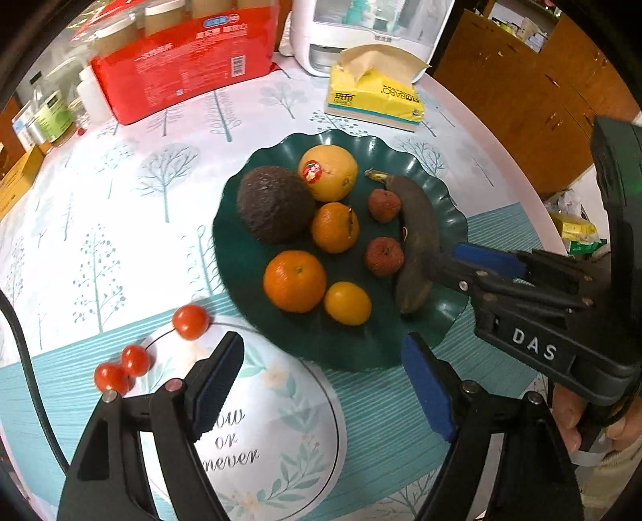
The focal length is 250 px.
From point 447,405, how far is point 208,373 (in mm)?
85

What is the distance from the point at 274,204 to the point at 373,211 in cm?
8.9

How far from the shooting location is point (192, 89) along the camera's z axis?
26.2cm

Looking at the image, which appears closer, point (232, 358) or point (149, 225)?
point (232, 358)

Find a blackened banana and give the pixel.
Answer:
(415, 224)

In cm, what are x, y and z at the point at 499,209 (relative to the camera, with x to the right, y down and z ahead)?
(25.5, -8.8, 27.5)

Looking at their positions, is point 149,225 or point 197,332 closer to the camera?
point 197,332

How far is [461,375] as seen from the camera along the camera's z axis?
19.0 centimetres

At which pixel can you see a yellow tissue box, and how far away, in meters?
(377, 100), 0.254 meters

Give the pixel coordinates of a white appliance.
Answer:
(361, 36)

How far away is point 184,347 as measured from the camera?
6.64 inches

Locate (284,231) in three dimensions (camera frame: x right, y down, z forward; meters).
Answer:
(-0.025, -0.029, 0.173)

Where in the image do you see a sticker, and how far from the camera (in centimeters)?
[311, 172], 18.8 centimeters

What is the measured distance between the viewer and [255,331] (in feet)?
0.598

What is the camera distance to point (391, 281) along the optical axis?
202 mm

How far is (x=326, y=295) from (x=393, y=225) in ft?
0.328

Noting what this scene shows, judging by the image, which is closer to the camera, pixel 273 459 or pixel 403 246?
pixel 273 459

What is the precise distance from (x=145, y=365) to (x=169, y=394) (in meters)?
0.120

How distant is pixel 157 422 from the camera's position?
5.3 cm

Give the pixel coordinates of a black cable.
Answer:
(24, 360)

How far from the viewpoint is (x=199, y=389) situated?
71 mm

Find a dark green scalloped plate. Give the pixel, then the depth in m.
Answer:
(240,249), 0.184 m

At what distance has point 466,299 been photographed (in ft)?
0.600
